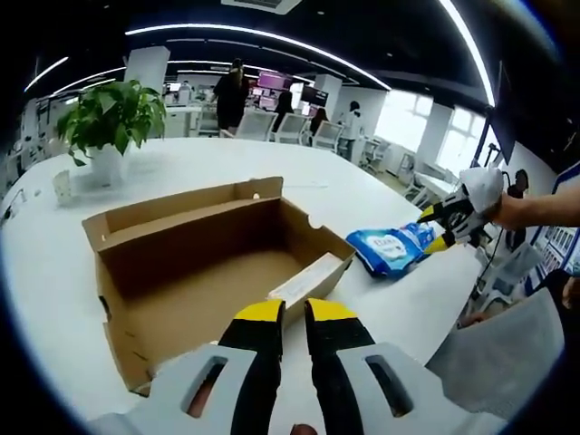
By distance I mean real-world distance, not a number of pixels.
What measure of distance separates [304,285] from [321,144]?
10.503 feet

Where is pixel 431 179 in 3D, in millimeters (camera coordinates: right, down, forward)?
(1668, -447, 1911)

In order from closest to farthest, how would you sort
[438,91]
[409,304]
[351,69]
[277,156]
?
[409,304]
[277,156]
[438,91]
[351,69]

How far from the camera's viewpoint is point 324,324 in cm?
8.3

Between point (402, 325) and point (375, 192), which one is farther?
point (375, 192)

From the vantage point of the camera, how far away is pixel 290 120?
8.057 feet

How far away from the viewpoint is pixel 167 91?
12.417 feet

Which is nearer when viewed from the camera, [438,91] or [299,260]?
[299,260]

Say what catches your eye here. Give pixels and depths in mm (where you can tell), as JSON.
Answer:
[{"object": "shoe box", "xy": [214, 263], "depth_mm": 270}, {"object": "potted plant", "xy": [111, 122]}]

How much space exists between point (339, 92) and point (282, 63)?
7.690 ft

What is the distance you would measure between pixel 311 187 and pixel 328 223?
201mm

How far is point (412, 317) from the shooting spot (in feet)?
0.839

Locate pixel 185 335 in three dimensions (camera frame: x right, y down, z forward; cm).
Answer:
(-13.0, 14.0, 16.3)

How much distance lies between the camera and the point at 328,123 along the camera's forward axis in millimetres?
2871

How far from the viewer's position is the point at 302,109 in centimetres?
356.2

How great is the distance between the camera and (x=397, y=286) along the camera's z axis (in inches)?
12.49

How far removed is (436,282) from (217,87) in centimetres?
298.7

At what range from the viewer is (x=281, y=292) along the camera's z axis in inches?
7.52
